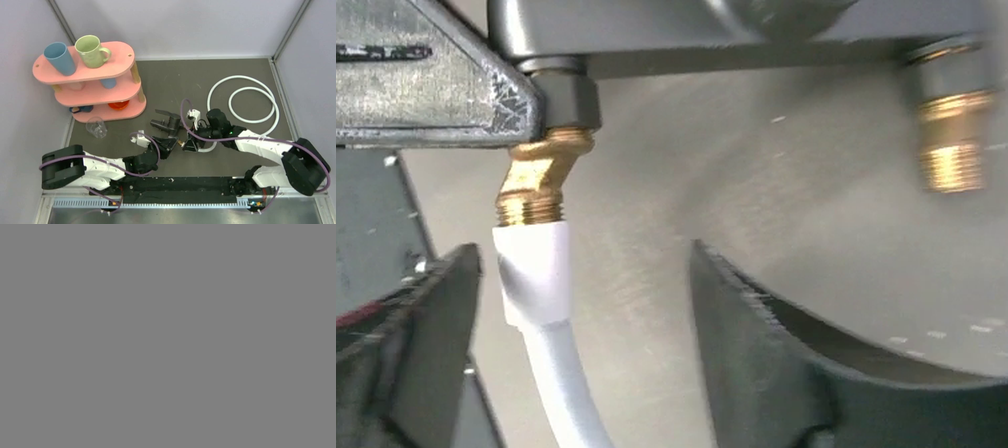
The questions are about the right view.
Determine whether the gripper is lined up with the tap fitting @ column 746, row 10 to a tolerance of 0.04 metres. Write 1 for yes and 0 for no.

0

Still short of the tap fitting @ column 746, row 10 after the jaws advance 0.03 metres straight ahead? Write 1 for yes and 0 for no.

1

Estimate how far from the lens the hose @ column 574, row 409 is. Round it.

Roughly 0.15 metres.

